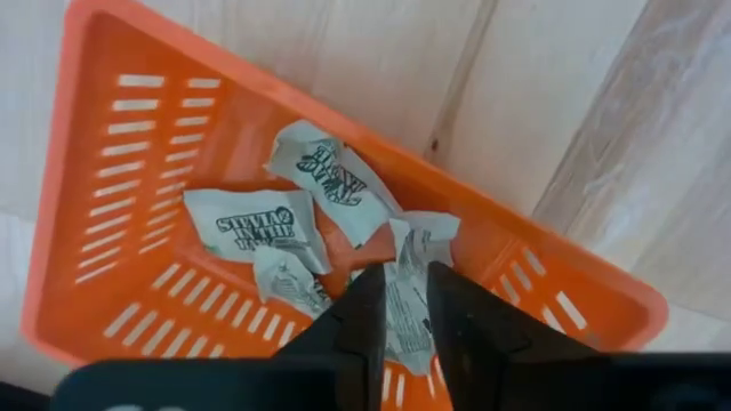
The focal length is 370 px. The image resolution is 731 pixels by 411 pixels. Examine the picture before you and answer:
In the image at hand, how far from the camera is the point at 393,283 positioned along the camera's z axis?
145 millimetres

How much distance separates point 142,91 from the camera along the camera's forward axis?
10.1 cm

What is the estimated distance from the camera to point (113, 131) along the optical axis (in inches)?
3.95

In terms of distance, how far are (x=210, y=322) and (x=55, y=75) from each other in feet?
0.367

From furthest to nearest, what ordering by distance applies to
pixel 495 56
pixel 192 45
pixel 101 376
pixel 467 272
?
pixel 467 272
pixel 495 56
pixel 192 45
pixel 101 376

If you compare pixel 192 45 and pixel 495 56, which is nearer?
pixel 192 45

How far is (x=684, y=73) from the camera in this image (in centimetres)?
11.5

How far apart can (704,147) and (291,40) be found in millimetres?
144

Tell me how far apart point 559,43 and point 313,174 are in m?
0.092

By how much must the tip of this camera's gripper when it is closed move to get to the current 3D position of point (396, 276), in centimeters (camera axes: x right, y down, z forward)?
(0.1, 0.7, 3.5)

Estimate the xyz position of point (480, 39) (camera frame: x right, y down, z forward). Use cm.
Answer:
(3.6, -5.5, 11.8)

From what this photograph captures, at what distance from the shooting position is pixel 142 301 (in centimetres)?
14.1

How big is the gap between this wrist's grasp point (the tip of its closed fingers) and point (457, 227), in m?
0.040

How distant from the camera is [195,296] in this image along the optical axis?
0.153 meters

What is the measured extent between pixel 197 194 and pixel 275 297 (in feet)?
0.177

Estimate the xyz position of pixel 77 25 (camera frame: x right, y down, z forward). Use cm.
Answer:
(-6.1, -3.9, 7.7)

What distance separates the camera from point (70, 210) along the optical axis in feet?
0.334

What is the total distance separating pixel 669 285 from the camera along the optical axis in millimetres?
144

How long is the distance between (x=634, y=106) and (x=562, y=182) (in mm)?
32

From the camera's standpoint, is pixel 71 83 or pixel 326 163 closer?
pixel 71 83

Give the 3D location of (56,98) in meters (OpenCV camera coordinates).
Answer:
(-0.072, -0.026, 0.085)

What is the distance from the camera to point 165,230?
0.150m

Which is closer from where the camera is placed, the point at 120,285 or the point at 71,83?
the point at 71,83

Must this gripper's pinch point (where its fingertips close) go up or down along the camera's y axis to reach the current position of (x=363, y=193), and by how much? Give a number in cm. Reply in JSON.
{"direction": "up", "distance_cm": 2.5}

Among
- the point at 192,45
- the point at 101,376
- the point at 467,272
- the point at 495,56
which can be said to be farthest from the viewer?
the point at 467,272

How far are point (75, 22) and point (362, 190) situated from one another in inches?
3.50

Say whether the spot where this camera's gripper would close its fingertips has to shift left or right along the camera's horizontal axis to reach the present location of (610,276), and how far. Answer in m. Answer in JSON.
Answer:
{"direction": "right", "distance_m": 0.044}
